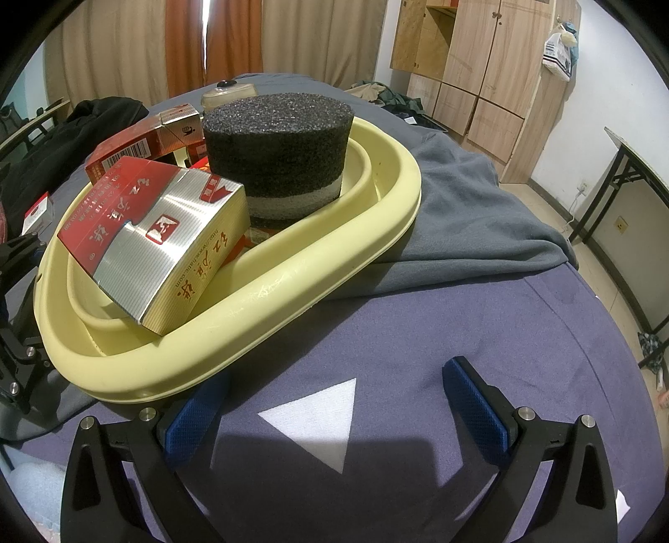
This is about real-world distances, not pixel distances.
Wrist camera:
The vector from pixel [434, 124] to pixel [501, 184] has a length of 2.0 ft.
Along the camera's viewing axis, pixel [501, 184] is 4.4 ft out.
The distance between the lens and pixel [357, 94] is 4.8 ft.
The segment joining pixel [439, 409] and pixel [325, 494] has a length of 0.2 ft.
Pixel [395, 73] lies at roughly 5.2 ft from the camera.
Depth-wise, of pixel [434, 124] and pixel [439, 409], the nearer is pixel [439, 409].
